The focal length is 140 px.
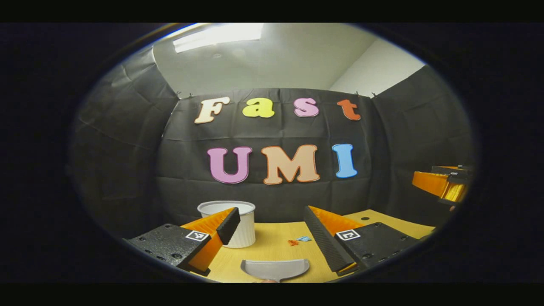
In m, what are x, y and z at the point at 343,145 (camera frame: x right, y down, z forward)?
(0.418, -0.066, 0.708)

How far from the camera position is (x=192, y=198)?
0.658 metres

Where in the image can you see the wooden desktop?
[276,246]

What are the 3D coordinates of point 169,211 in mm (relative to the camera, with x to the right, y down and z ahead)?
(-678, 420, 639)

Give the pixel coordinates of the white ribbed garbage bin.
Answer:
(245, 228)

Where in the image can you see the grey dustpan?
(275, 269)

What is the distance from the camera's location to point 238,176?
68.3cm

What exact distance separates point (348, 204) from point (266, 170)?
1.785ft

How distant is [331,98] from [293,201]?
2.509 feet

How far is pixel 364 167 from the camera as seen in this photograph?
70.2 cm

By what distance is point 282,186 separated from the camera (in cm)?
67.6

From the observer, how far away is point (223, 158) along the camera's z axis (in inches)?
27.28

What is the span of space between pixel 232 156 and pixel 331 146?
1.805 ft

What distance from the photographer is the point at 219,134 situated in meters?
0.720

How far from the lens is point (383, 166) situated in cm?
69.9

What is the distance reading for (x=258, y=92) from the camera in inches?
31.32

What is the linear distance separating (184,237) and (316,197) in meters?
0.710
